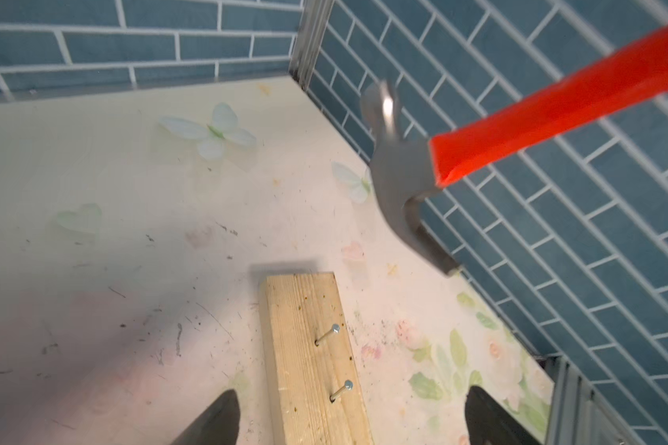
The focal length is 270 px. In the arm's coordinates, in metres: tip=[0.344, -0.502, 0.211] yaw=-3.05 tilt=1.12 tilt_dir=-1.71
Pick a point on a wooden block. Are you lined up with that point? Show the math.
Wooden block: pixel (319, 429)
Spot straight below the gripper: (256, 419)
Gap right in the image ≈ 0.051 m
Gap up in the image ≈ -0.008 m
Image right, in the arm's axes = (cos(yaw), sin(yaw)) = (cos(-3.05), sin(-3.05)) = (-0.996, -0.091)
Image up, in the arm's axes = (-sin(yaw), cos(yaw)) = (0.091, -0.996)
Move = gap right * image right + gap up * image up = 0.051 * (-0.996, -0.091) + (-0.008) * (0.091, -0.996) = (-0.052, 0.003) m
Target = tip + move = (0.344, -0.502) + (-0.052, 0.003) = (0.292, -0.499) m
Length of the move = sqrt((-0.052)^2 + 0.003^2) = 0.052 m
Lined up (within 0.02 m)? 0.052 >= 0.02, so no
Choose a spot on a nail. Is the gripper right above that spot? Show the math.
Nail: pixel (335, 327)
Spot straight below the gripper: (256, 419)
Gap right in the image ≈ 0.057 m
Gap up in the image ≈ 0.074 m
Image right, in the arm's axes = (cos(yaw), sin(yaw)) = (cos(-3.05), sin(-3.05)) = (-0.996, -0.091)
Image up, in the arm's axes = (-sin(yaw), cos(yaw)) = (0.091, -0.996)
Move = gap right * image right + gap up * image up = 0.057 * (-0.996, -0.091) + 0.074 * (0.091, -0.996) = (-0.050, -0.079) m
Target = tip + move = (0.344, -0.502) + (-0.050, -0.079) = (0.294, -0.581) m
Length of the move = sqrt((-0.050)^2 + (-0.079)^2) = 0.093 m
Lined up (within 0.02 m)? 0.093 >= 0.02, so no
